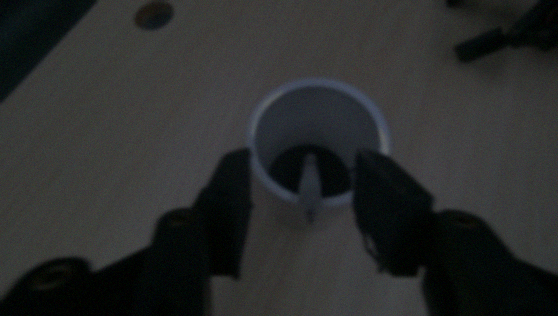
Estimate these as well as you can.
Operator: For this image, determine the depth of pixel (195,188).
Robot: Approximately 26.3cm
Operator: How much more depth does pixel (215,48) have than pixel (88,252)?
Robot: Approximately 8.0cm
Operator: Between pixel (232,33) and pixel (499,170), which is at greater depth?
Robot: Pixel (232,33)
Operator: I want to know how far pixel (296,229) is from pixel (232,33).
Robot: Approximately 23.5cm
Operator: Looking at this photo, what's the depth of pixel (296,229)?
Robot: Approximately 24.5cm
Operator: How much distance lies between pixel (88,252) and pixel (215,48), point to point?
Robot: Approximately 24.1cm
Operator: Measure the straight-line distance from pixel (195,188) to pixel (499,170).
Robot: Approximately 27.7cm
